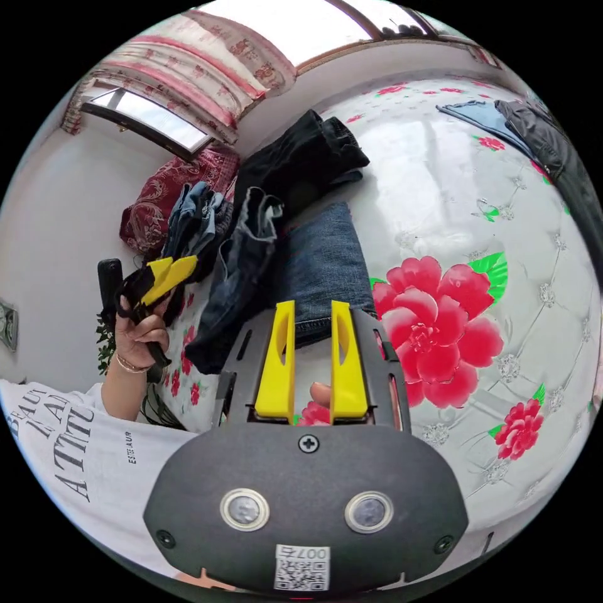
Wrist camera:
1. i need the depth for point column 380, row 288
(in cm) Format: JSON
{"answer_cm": 25}
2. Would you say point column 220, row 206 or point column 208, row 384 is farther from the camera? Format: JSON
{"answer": "point column 220, row 206"}
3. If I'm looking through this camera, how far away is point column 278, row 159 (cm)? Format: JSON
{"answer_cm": 33}
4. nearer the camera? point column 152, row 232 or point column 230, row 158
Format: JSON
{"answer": "point column 152, row 232"}
